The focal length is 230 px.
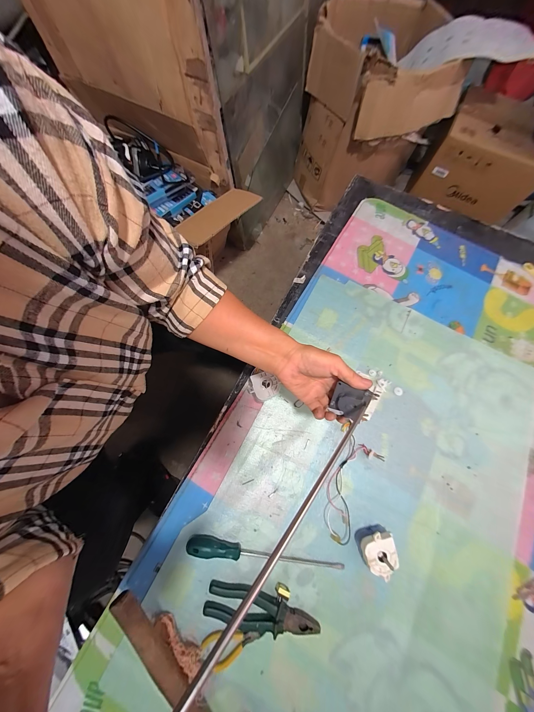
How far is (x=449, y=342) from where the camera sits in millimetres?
570

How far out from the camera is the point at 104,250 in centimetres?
18.8

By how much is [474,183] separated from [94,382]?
127.3 cm

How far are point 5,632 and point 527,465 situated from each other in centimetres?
82.0

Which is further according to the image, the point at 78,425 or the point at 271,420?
the point at 271,420

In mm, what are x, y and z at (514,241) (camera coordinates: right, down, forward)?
(740, -341, 676)

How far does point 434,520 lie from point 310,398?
39.2cm

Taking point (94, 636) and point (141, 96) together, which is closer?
point (94, 636)

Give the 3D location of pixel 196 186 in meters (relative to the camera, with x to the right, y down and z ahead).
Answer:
(-0.229, -0.555, 0.739)

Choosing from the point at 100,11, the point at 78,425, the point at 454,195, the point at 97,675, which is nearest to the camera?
the point at 78,425

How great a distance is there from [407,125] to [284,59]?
45.0 centimetres

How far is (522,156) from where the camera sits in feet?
2.36

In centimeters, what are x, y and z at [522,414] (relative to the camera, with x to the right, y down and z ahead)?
(59.0, 13.4, 52.2)

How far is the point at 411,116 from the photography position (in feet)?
2.29

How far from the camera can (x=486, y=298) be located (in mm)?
616

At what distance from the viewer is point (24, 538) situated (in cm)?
22.3

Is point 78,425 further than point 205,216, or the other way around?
point 205,216

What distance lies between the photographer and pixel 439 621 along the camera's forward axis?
0.40 m

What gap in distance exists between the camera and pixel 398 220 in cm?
68.2

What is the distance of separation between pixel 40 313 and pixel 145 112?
2.389 ft

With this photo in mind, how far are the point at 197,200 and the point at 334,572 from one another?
39.56 inches

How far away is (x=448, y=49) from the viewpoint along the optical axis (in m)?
0.67

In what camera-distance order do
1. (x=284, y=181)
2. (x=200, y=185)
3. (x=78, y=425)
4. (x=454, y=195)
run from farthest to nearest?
(x=284, y=181) > (x=454, y=195) > (x=200, y=185) > (x=78, y=425)
